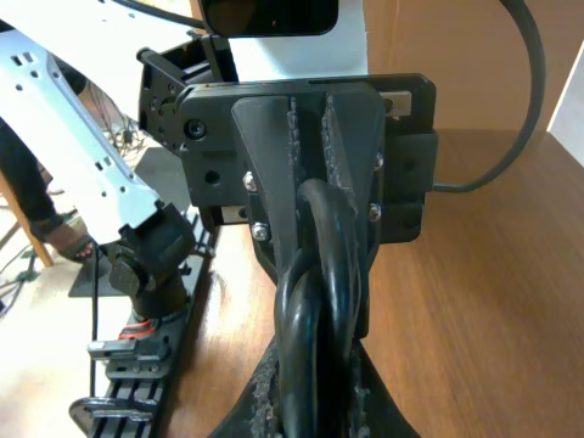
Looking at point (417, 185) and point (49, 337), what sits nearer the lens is point (417, 185).
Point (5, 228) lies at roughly 205.4 centimeters from the camera.
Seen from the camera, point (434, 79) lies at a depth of 87.5 centimeters.
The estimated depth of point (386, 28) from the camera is 81.3 centimeters.
